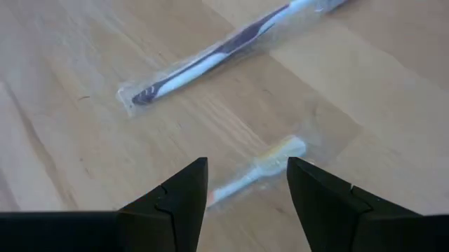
the toothbrush at (209, 60) along-axis offset from the gripper tips = 3 in.
the toothbrush at (209, 60) L/R of the gripper = Left.
